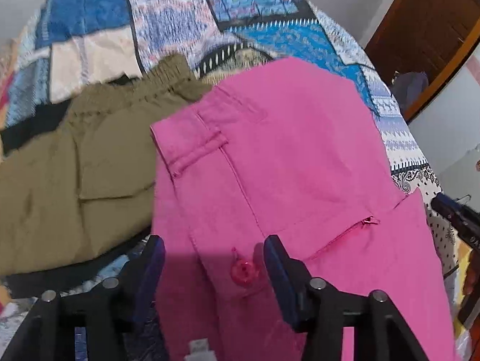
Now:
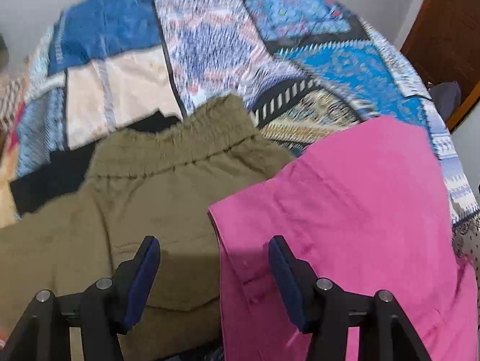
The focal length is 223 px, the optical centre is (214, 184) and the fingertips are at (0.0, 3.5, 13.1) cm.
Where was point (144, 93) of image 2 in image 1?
[114, 62]
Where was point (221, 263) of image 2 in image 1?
[157, 159]
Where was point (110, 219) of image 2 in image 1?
[81, 144]
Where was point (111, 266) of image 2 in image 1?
[78, 177]
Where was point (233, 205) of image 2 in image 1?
[167, 122]
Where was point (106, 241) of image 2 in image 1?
[76, 160]
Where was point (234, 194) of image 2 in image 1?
[170, 115]
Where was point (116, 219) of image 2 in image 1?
[85, 143]
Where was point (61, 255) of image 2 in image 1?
[39, 176]
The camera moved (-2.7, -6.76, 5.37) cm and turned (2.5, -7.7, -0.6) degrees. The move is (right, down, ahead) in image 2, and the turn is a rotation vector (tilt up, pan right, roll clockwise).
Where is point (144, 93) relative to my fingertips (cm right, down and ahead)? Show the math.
In image 1: (114, 62)
Lens distortion: too large to triangulate
Depth: about 28.9 cm
Right of the camera: about -10.0 cm
Down from the camera: about -13.1 cm
From the fingertips = (right, down, depth) - fingertips = (-10.0, -13.1, 28.9) - (0.0, 3.5, 13.1) = (-10.0, -16.6, 15.8) cm
Between the fingers? no
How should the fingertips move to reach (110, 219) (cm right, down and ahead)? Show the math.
In image 1: (81, 144)
Lens distortion: too large to triangulate
Depth: about 17.7 cm
Right of the camera: about -9.1 cm
Down from the camera: about 3.0 cm
From the fingertips = (right, down, depth) - fingertips = (-9.1, 3.0, 17.7) - (0.0, 3.5, 13.1) = (-9.1, -0.5, 4.6) cm
Between the fingers? no
